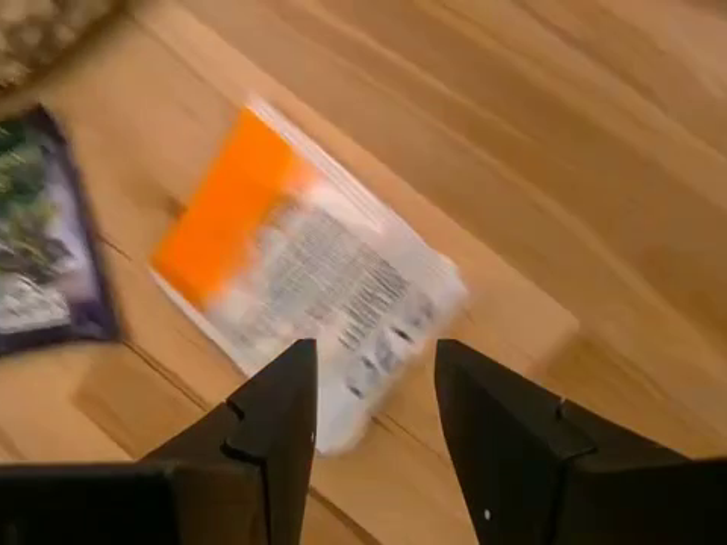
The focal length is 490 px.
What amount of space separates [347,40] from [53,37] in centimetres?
8.8

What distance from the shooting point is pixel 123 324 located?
15.5 centimetres

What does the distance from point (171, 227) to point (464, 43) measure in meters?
0.093

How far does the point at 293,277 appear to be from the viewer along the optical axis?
0.133 metres

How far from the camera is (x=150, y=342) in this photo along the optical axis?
0.504ft

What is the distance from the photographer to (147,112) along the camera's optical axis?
0.136 m

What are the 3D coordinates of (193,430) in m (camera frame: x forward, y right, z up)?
(0.064, -0.023, -0.021)

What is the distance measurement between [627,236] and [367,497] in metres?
0.098

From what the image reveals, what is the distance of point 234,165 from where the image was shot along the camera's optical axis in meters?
0.131

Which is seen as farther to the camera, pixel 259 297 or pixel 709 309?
pixel 259 297

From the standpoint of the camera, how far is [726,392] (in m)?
0.110

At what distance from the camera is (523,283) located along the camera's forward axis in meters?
0.117

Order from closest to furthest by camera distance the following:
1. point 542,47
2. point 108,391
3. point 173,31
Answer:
point 542,47 → point 173,31 → point 108,391

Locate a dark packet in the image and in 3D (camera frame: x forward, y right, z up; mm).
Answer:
(11,227), at (156, -117, 15)

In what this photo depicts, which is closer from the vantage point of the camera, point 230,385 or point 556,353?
point 556,353

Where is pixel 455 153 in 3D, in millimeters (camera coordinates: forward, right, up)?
(115, 21, 27)

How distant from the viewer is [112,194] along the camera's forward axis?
5.74 inches

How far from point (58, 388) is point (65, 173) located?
0.259 feet
